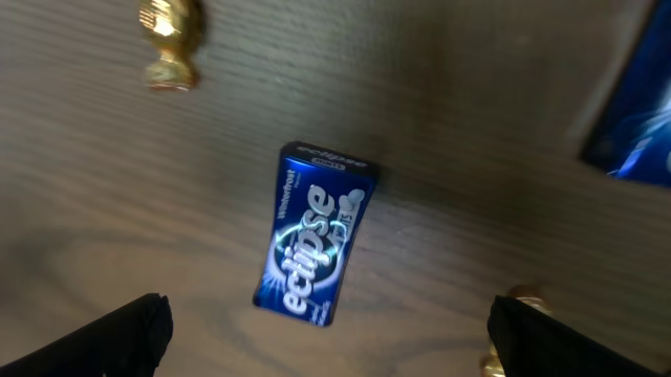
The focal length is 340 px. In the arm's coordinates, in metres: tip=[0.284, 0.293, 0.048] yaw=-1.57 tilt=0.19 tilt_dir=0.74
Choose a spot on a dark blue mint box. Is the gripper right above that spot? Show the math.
Dark blue mint box: at (327, 179)
Where the gripper would land: (351, 220)
Gap right in the image ≈ -0.010 m
Gap up in the image ≈ 0.019 m
Image right, in the arm's axes = (cos(yaw), sin(yaw)) = (cos(-1.57), sin(-1.57)) = (0.001, -1.000)
Image up, in the arm's axes = (-sin(yaw), cos(yaw)) = (1.000, 0.001)
Move = gap right * image right + gap up * image up = -0.010 * (0.001, -1.000) + 0.019 * (1.000, 0.001) = (0.019, 0.010) m
Goal = tip + move = (0.284, 0.293) + (0.019, 0.010) = (0.303, 0.303) m
Length of the move = sqrt(0.019^2 + 0.010^2) = 0.021 m
Lined up (within 0.02 m)? 0.021 >= 0.02, so no
